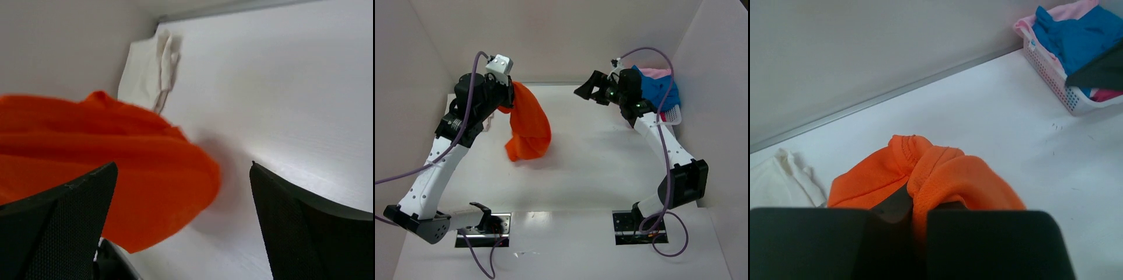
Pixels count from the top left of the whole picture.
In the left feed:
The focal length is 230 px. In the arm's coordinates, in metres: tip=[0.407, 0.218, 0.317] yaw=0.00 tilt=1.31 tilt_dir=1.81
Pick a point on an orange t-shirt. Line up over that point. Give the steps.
Orange t-shirt: pixel (104, 157)
Spot straight below the gripper: (312, 199)
Offset right in the picture ≈ -0.172 m
Offset up in the picture ≈ 0.043 m
Picture right, in the arm's axes = (cos(yaw), sin(yaw)) = (cos(0.00), sin(0.00)) = (1.000, 0.000)
Picture up, in the arm's axes = (-sin(yaw), cos(yaw)) = (0.000, 1.000)
Move = offset right × picture right + offset up × picture up = -0.172 × (1.000, 0.000) + 0.043 × (0.000, 1.000) = (-0.172, 0.043) m
Target = tip + move = (0.407, 0.218) + (-0.172, 0.043) = (0.235, 0.261) m
Length of the move = √((-0.172)² + 0.043²) = 0.177 m
Lined up before moving (within 0.02 m)? 0.177 ≥ 0.02, so no
